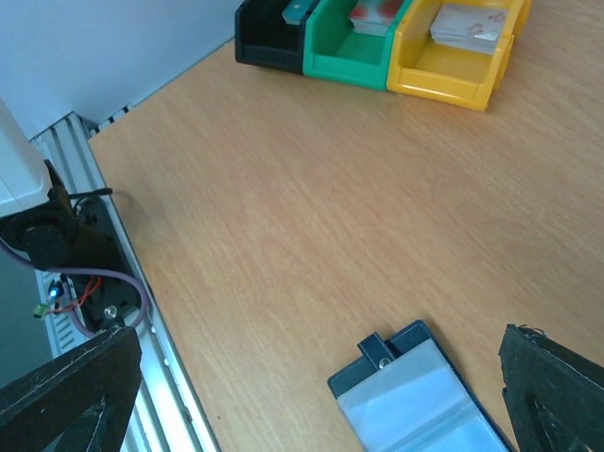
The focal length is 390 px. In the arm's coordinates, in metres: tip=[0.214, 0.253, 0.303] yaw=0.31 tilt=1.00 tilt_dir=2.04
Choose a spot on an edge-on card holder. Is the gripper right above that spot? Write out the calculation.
Edge-on card holder: pixel (404, 399)
Where the gripper would land: (396, 410)
Offset right in the image: about 0.007 m
Offset up in the image: about 0.008 m
Image right, in the arm's axes = (cos(yaw), sin(yaw)) = (cos(0.31), sin(0.31)) = (0.952, 0.305)
Image up, in the arm's axes = (-sin(yaw), cos(yaw)) = (-0.305, 0.952)
Move = offset right * image right + offset up * image up = 0.007 * (0.952, 0.305) + 0.008 * (-0.305, 0.952) = (0.004, 0.010) m
Target = tip + move = (0.214, 0.253) + (0.004, 0.010) = (0.218, 0.263) m
Length of the move = sqrt(0.004^2 + 0.010^2) = 0.011 m
Lined up (within 0.02 m)? 0.011 < 0.02, so yes
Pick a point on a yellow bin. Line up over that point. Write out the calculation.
Yellow bin: pixel (413, 73)
Where the gripper would land: (396, 410)
Offset right in the image: about 0.055 m
Offset up in the image: about 0.348 m
Image right, in the arm's axes = (cos(yaw), sin(yaw)) = (cos(0.31), sin(0.31)) = (0.952, 0.305)
Image up, in the arm's axes = (-sin(yaw), cos(yaw)) = (-0.305, 0.952)
Move = offset right * image right + offset up * image up = 0.055 * (0.952, 0.305) + 0.348 * (-0.305, 0.952) = (-0.054, 0.348) m
Target = tip + move = (0.214, 0.253) + (-0.054, 0.348) = (0.160, 0.601) m
Length of the move = sqrt((-0.054)^2 + 0.348^2) = 0.352 m
Already lined up (within 0.02 m)? 0.352 >= 0.02, so no
